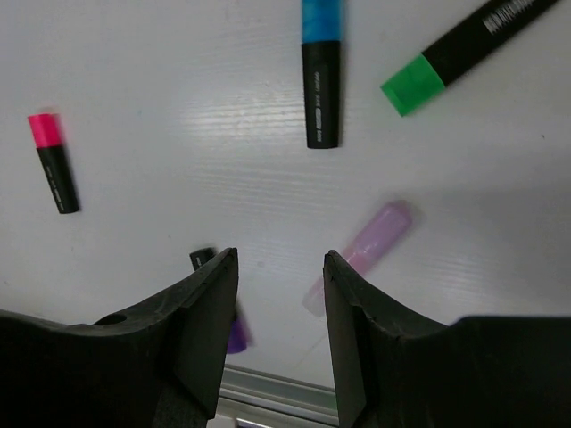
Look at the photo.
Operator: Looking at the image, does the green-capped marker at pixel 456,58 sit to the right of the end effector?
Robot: Yep.
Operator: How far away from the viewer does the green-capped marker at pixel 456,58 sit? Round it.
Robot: Maybe 21 cm.
